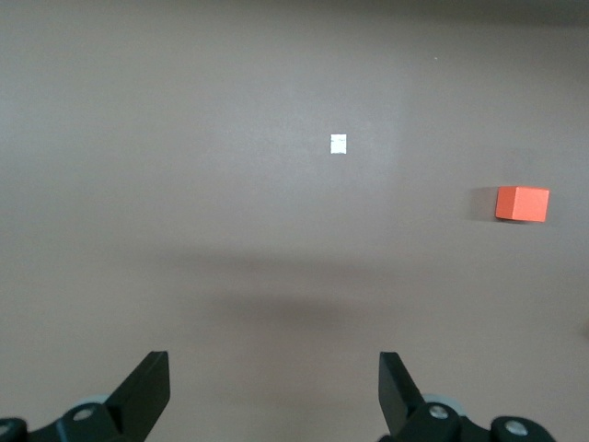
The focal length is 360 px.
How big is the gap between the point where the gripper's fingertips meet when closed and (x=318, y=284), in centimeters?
41.9

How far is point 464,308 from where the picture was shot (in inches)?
22.98

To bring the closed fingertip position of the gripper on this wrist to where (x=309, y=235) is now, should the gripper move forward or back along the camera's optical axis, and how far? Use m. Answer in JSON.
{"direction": "forward", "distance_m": 0.407}

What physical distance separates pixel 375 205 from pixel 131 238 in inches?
15.52

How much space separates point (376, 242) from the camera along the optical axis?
573mm

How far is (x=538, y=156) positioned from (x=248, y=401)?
24.35 inches

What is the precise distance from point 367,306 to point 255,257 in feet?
0.655

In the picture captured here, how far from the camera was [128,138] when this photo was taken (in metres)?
0.556

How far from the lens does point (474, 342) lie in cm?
59.0

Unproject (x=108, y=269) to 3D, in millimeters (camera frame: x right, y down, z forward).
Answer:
(-308, 72, 577)

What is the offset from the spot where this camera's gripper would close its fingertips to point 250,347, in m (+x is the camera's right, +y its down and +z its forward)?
(-0.067, 0.141, 0.426)

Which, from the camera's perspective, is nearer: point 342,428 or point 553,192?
point 553,192

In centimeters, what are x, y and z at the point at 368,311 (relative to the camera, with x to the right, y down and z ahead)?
(11.7, 14.2, 58.4)

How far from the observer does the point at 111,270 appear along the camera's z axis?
0.577m

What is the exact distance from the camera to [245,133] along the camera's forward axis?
0.555 m

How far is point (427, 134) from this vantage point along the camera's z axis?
55.5 cm

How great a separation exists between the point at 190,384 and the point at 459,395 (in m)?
0.456

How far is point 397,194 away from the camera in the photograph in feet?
1.852

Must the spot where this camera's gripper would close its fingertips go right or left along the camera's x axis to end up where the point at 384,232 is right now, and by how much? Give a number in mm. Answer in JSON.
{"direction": "right", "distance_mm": 149}

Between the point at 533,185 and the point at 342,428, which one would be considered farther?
the point at 342,428

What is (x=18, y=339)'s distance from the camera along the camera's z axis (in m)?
0.589

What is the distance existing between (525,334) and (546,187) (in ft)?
0.802

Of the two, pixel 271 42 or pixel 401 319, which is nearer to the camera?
pixel 271 42

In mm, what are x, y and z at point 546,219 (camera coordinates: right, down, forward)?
(400, -9, 568)

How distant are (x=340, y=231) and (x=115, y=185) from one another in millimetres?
364
